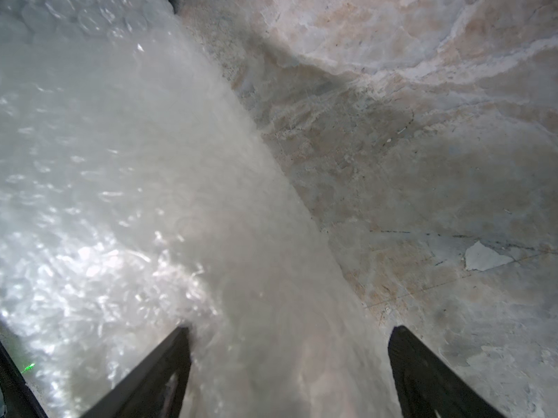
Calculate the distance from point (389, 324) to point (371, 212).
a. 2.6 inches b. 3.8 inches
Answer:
a. 2.6 inches
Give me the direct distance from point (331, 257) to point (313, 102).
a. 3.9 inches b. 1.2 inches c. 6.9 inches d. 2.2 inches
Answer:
a. 3.9 inches
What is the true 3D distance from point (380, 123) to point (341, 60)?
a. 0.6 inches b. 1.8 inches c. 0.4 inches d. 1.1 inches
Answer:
b. 1.8 inches
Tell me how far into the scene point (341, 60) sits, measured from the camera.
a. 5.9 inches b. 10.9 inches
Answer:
a. 5.9 inches
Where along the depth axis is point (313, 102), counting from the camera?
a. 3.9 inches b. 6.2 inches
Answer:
b. 6.2 inches
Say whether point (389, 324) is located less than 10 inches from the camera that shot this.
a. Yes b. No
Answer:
a. Yes
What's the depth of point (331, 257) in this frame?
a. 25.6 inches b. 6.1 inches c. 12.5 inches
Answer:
b. 6.1 inches
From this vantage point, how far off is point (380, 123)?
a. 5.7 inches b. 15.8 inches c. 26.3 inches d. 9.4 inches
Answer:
a. 5.7 inches
